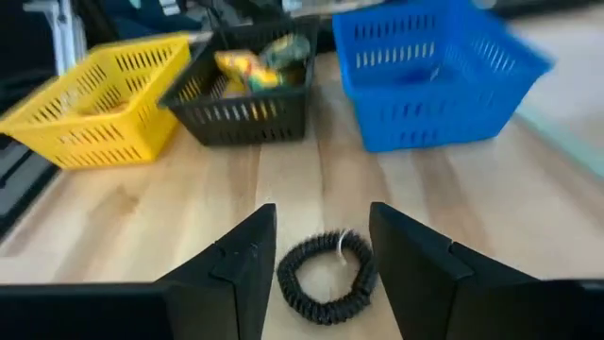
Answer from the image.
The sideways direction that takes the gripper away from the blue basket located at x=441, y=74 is left.
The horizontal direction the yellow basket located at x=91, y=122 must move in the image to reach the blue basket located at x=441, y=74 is right.
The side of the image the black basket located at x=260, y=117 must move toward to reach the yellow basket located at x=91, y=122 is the left.
